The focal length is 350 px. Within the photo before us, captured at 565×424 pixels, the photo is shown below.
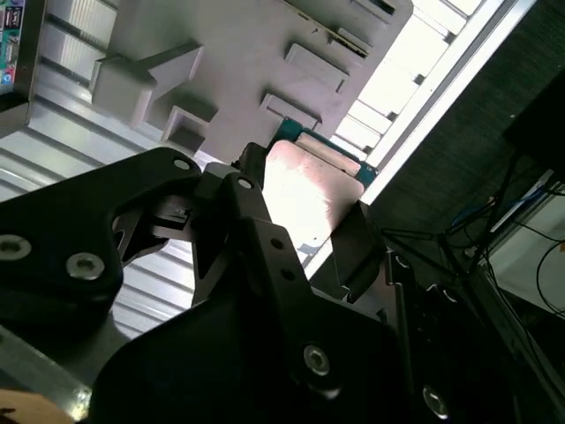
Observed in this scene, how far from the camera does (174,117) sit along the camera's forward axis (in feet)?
0.985

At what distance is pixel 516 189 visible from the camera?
1.229m

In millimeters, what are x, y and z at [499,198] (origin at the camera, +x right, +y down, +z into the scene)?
(706, -35, 1124)

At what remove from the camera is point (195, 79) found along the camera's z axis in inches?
12.63

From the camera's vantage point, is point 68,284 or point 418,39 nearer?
point 68,284

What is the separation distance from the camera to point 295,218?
0.159 metres

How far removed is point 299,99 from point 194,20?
11.2 cm

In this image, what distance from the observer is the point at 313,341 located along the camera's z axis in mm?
67

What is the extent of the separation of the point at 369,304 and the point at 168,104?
29.4 cm

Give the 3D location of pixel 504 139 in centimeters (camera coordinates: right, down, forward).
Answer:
(75.8, -23.8, 117.6)

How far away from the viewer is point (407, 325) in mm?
85

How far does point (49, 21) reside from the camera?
0.309m

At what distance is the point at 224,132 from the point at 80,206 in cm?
27.9

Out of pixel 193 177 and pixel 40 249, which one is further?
pixel 193 177

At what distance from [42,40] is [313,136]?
0.310 metres

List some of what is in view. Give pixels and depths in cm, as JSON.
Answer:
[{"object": "cpu", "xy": [305, 199], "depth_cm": 15.4}]

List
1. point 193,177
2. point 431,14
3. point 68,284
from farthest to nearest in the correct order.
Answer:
point 431,14 > point 193,177 > point 68,284

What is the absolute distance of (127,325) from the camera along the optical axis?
0.506 meters
